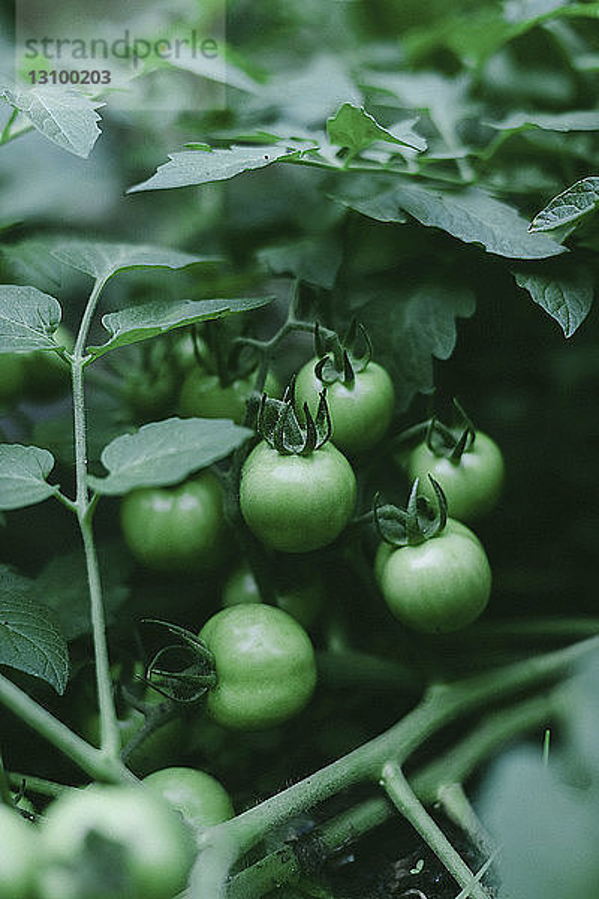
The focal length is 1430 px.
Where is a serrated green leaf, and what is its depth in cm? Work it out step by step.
Location: (168, 318)
Opposite edges: (89, 348), (271, 297)
Apparent span = sqrt((271 - 89)^2 + (348 - 297)^2) = 189 px
True span: about 5.4 cm
Distance from the camera = focal length * true span / apparent span = 1430 * 5.4 / 189 = 40.9 cm
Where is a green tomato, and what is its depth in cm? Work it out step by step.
Location: (258, 667)
Opposite edges: (252, 604), (262, 727)
Apparent span = sqrt((262 - 252)^2 + (727 - 604)^2) = 123 px
True span: about 3.5 cm
Distance from the camera = focal length * true span / apparent span = 1430 * 3.5 / 123 = 40.7 cm
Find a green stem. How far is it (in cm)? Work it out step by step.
Location: (90, 541)
Opposite edges: (95, 285), (113, 757)
Apparent span = sqrt((113 - 95)^2 + (757 - 285)^2) = 472 px
True span: about 11.7 cm
Distance from the camera = focal length * true span / apparent span = 1430 * 11.7 / 472 = 35.4 cm
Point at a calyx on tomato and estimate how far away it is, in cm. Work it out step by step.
Location: (291, 426)
Opposite edges: (258, 415), (330, 433)
Apparent span = sqrt((330 - 258)^2 + (433 - 415)^2) = 74 px
True span: about 2.1 cm
Distance from the camera = focal length * true span / apparent span = 1430 * 2.1 / 74 = 40.6 cm
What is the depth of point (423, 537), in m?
0.41
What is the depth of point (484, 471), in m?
0.44
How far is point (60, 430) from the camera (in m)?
0.48
